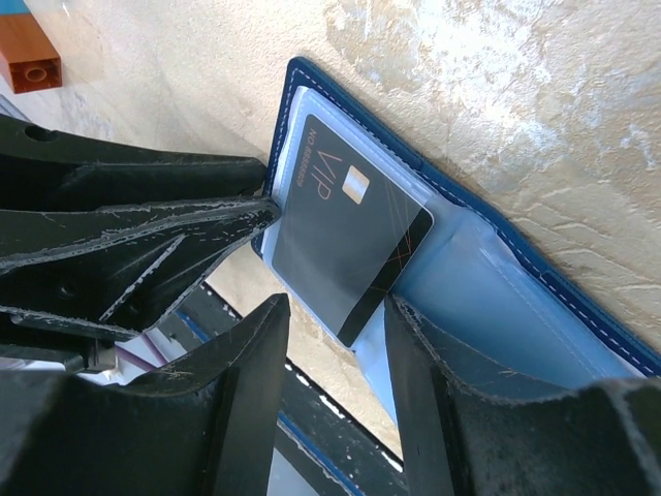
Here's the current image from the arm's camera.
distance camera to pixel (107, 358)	16.5 centimetres
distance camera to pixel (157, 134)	23.2 centimetres
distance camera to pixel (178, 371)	7.7 centimetres
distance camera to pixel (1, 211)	11.7 centimetres
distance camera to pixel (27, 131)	13.6 centimetres
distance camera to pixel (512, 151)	10.1 centimetres
